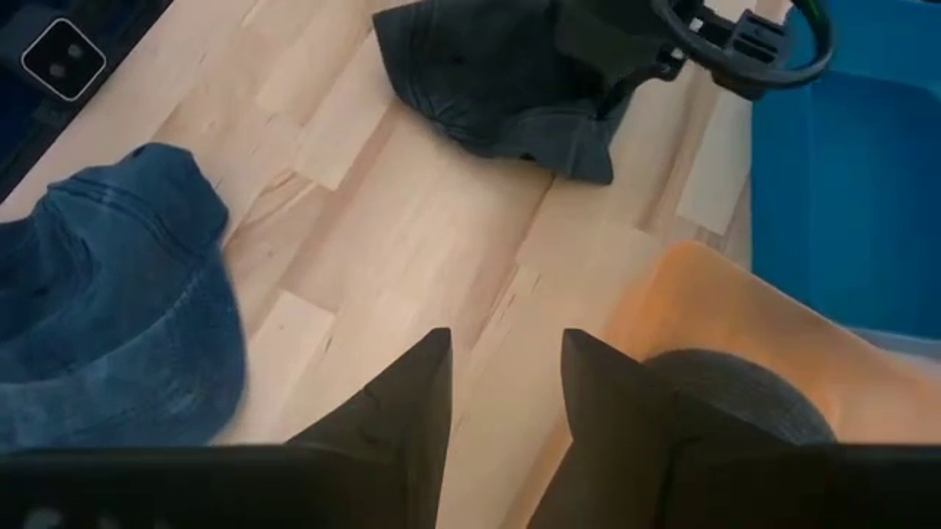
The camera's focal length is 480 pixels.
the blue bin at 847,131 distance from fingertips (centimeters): 43.6
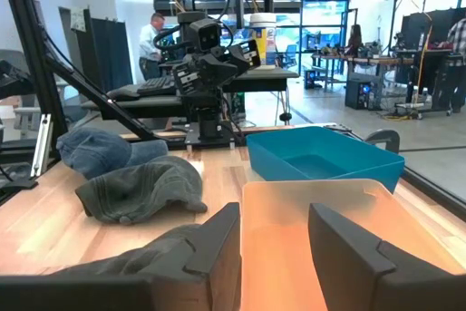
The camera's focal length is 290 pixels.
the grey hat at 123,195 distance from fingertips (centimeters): 41.4
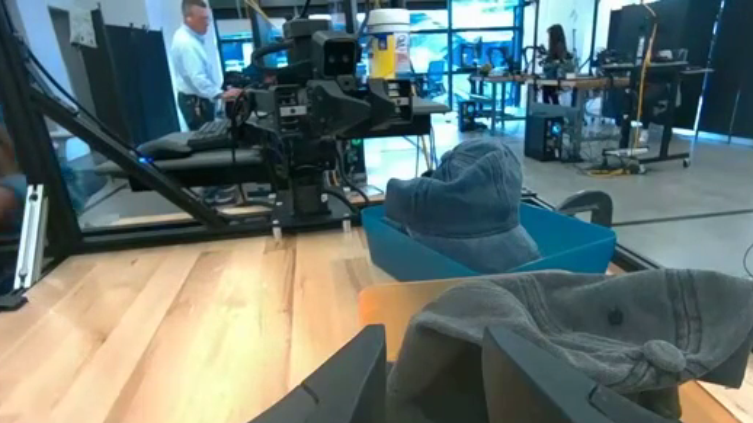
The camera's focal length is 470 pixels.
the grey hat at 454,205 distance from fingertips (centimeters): 37.4
